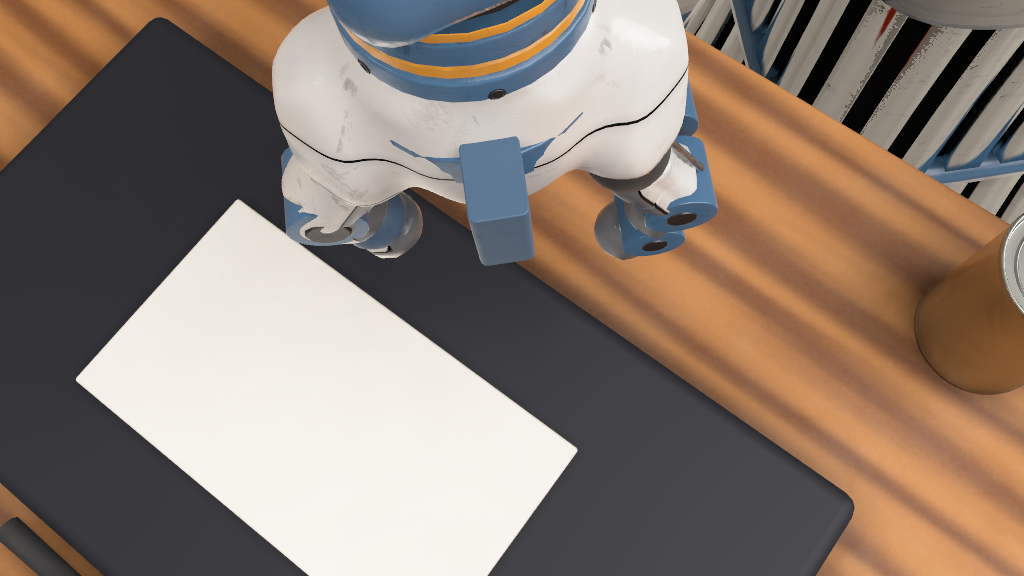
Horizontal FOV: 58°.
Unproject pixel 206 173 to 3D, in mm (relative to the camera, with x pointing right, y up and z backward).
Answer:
(-148, 56, -446)

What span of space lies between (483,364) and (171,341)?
0.466 feet

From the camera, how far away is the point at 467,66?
18.6 centimetres

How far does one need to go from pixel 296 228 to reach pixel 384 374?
0.13 metres

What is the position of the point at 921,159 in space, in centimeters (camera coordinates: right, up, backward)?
(34.2, 10.7, -76.9)

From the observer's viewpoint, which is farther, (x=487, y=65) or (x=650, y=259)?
(x=650, y=259)

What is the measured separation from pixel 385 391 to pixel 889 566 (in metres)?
0.24

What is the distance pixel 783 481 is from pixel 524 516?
0.365 ft

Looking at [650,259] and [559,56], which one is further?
[650,259]

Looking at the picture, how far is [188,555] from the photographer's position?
1.281ft

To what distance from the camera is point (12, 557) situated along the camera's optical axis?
42.5cm

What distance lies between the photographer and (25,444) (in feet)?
1.34

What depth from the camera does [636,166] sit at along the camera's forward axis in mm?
242

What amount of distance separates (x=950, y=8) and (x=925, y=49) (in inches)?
4.64

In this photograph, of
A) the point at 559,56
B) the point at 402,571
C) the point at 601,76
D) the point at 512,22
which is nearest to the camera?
the point at 512,22

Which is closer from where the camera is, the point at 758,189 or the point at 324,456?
the point at 324,456

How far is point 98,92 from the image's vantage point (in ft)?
1.52

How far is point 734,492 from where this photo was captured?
0.39 metres

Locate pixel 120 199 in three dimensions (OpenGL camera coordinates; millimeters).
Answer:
(-189, 43, -443)

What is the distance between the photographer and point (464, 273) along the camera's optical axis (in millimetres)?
426

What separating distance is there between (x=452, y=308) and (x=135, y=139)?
18.1cm

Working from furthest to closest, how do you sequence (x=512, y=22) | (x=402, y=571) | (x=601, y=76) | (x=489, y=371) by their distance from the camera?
(x=489, y=371) → (x=402, y=571) → (x=601, y=76) → (x=512, y=22)

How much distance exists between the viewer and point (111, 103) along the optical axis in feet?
1.51
